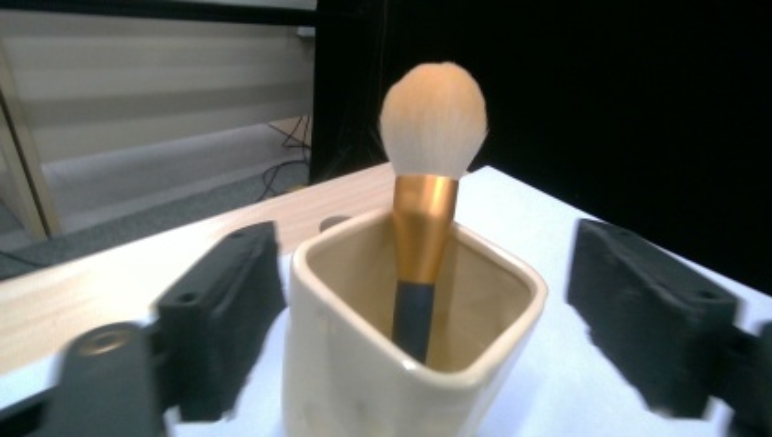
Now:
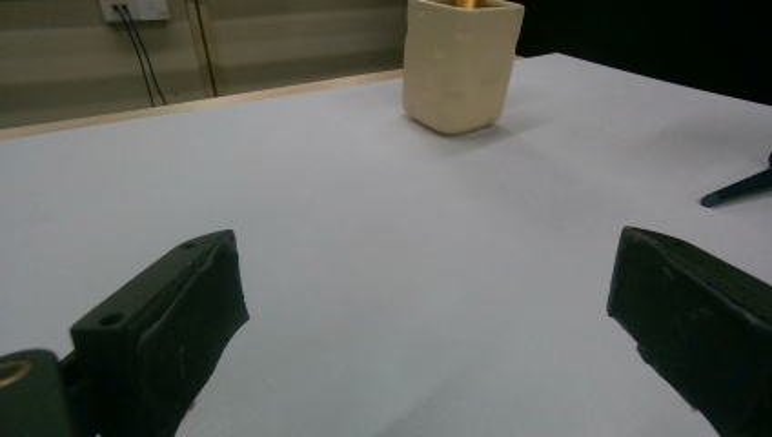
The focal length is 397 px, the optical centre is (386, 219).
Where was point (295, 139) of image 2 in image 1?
out of view
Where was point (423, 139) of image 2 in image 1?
out of view
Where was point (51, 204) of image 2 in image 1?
out of view
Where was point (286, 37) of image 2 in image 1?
[132, 66]
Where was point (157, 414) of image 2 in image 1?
on the gripper
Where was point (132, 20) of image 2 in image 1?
out of view
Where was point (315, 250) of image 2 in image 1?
out of view
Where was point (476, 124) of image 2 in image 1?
out of view
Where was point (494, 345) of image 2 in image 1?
out of view
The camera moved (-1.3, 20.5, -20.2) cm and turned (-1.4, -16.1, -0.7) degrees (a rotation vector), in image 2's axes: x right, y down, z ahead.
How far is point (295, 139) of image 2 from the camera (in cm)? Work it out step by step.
Match in image 1: out of view, so can't triangulate
Depth by eye ≈ 35.4 cm
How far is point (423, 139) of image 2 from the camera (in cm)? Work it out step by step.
Match in image 1: out of view, so can't triangulate
Depth by eye ≈ 36.6 cm
